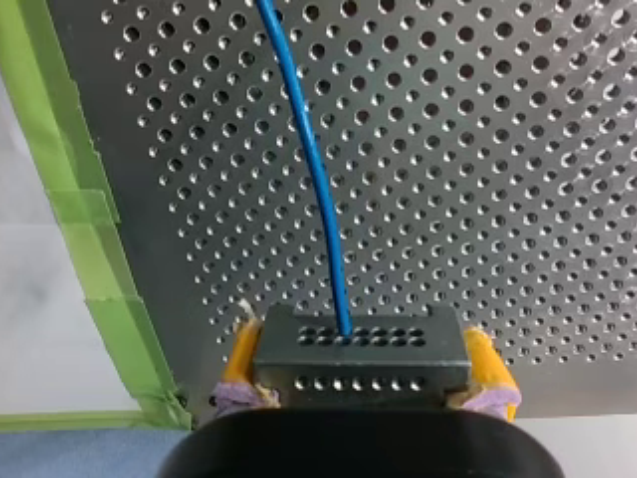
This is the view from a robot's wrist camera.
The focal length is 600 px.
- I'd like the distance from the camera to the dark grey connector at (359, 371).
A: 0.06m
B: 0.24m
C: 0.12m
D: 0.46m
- C
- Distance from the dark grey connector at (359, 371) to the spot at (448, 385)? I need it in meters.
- 0.02m.
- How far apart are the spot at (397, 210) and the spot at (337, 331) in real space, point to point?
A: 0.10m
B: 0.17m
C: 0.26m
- C
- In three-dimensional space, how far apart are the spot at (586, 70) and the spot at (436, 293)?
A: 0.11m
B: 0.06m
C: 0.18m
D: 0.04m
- C
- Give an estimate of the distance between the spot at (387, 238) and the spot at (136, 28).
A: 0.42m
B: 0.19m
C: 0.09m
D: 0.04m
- B
